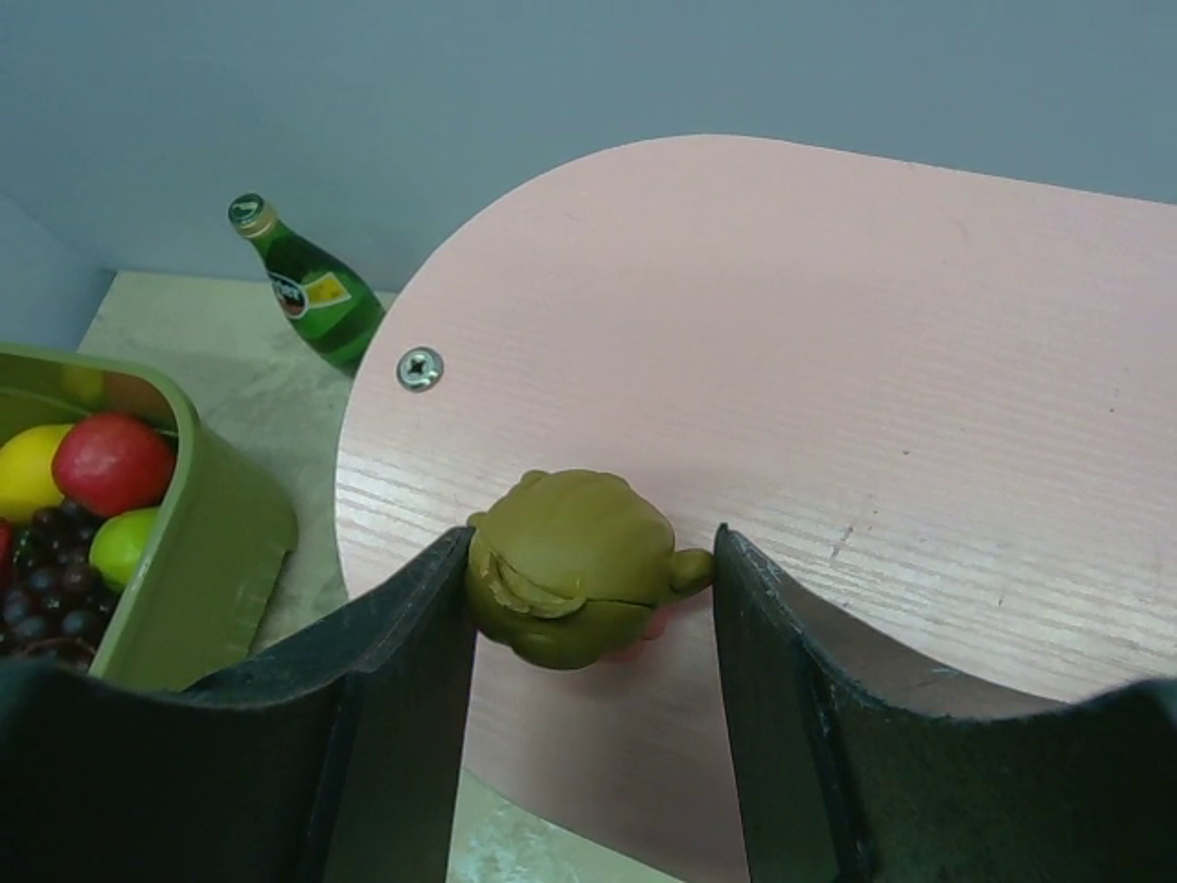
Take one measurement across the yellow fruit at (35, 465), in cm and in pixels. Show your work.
Actual size ≈ 6.4 cm
Endpoints: (35, 427), (35, 510)
Size in the image = 510 − 427 = 83 px
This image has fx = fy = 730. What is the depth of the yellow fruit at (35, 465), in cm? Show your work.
Distance = focal length × actual size ÷ size in the image = 730 × 6.4 ÷ 83 = 56.3 cm
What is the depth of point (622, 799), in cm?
15.4
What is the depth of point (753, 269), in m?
0.188
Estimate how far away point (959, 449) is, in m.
0.163
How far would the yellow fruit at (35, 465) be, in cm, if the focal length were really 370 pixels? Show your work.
Distance = focal length × actual size ÷ size in the image = 370 × 6.4 ÷ 83 = 28.5 cm
